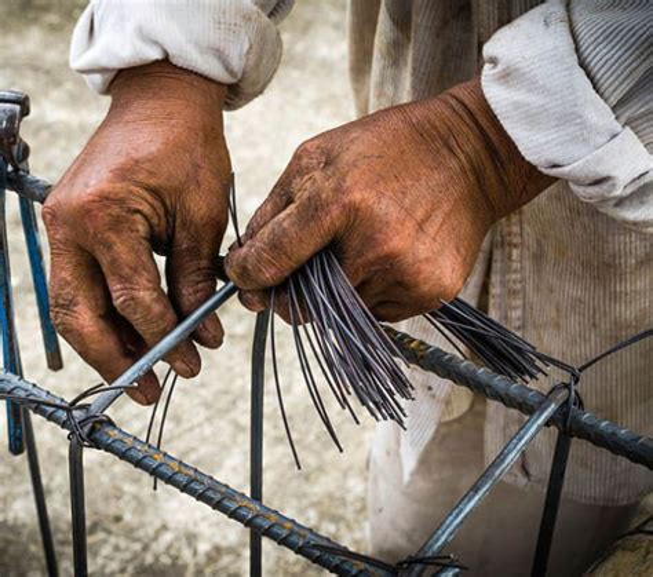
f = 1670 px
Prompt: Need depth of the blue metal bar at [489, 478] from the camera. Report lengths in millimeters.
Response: About 790 mm

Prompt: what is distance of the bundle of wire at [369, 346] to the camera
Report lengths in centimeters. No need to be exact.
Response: About 85 cm

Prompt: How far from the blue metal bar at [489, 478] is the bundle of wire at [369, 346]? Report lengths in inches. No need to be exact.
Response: About 4 in

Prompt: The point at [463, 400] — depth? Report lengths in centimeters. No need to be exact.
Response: About 116 cm

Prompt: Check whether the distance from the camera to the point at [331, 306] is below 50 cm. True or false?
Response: False

